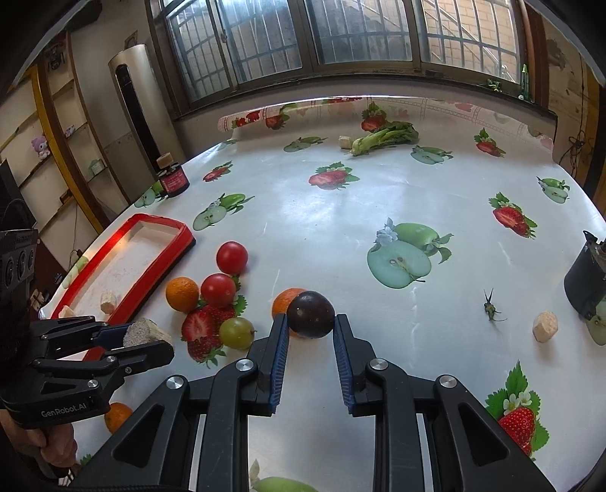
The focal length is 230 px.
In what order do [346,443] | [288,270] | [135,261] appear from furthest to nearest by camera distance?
[135,261]
[288,270]
[346,443]

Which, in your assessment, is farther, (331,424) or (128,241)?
(128,241)

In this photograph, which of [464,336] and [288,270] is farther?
[288,270]

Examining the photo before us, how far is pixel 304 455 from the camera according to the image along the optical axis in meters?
0.110

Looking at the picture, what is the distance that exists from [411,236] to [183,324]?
0.244 meters

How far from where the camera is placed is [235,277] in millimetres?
227

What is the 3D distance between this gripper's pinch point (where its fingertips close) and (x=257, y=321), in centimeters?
7.4

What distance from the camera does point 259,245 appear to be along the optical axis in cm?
25.4

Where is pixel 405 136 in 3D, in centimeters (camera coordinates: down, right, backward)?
(-23.7, 18.5, -37.3)

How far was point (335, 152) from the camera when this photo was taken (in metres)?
0.400

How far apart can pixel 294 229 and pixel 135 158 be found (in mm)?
2300

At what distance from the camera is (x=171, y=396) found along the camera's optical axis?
0.057 metres

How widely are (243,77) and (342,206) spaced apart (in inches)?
70.24

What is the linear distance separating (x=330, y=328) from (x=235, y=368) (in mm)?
55

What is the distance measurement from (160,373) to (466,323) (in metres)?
0.265

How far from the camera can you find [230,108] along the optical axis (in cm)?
137.1

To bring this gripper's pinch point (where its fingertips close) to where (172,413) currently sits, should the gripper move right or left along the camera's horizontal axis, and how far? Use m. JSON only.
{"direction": "left", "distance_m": 0.042}

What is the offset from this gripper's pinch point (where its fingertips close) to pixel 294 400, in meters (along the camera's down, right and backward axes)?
(0.059, -0.011, -0.009)

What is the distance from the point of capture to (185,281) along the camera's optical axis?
0.199 meters

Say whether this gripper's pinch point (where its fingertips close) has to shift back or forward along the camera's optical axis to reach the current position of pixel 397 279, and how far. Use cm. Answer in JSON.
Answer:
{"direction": "forward", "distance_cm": 6.1}

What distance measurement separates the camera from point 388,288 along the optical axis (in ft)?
0.609

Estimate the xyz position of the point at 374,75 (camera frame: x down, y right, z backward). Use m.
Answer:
(-0.943, 0.332, -0.874)

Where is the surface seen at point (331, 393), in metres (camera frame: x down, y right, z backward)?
(0.089, 0.015, -0.137)

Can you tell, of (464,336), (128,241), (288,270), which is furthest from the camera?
(128,241)

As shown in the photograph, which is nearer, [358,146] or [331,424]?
[331,424]

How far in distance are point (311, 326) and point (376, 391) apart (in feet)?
0.160

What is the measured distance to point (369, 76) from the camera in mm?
892
